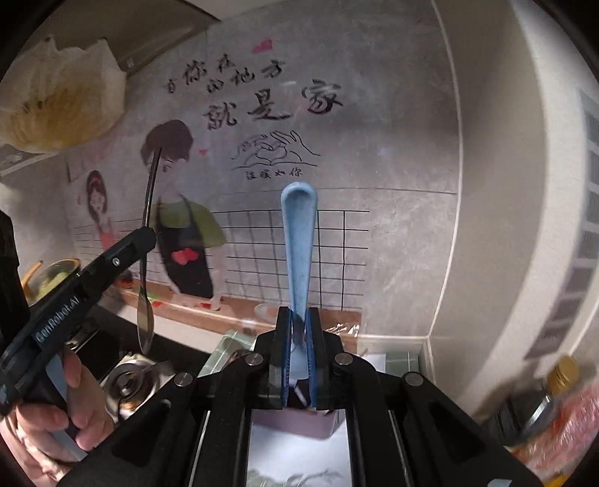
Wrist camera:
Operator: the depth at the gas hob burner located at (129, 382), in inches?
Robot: 13.5 inches
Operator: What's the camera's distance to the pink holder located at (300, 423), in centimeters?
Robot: 27.2 centimeters
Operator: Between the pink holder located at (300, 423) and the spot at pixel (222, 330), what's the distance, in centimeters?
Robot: 33.4 centimeters
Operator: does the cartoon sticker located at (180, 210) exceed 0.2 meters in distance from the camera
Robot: yes
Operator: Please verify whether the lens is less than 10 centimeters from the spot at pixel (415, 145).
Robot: no
